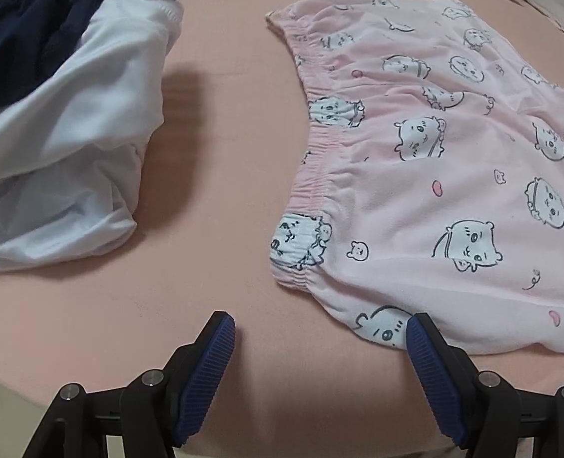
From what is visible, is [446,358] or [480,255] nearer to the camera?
[446,358]

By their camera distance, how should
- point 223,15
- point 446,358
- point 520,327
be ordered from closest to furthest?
point 446,358 → point 520,327 → point 223,15

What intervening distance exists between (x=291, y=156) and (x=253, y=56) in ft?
0.412

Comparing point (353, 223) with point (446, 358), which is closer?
point (446, 358)

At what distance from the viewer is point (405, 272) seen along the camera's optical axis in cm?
13.1

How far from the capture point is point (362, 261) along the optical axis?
13.6 cm

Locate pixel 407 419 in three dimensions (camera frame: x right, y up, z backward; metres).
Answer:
(0.053, -0.085, -0.109)

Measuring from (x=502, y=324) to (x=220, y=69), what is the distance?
26.6 cm

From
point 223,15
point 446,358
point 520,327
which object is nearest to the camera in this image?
point 446,358

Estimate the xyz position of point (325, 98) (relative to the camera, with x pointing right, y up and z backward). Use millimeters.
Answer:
(28, 90, -197)

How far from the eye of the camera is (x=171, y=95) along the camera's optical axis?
0.215 meters

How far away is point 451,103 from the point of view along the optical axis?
19.2 cm

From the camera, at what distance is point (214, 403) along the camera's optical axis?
117mm

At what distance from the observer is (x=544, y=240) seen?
5.33 inches

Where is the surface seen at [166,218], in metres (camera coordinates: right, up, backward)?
(-0.064, 0.006, -0.161)

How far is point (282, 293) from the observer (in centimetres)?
13.9

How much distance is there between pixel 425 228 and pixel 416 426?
0.098 m

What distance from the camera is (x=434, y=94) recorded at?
0.197 meters

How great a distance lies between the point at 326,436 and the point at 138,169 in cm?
15.8

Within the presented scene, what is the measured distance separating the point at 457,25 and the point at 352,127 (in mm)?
279

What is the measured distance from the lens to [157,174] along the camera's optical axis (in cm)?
17.6

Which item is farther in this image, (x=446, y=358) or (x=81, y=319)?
(x=81, y=319)

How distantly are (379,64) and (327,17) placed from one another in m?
0.097
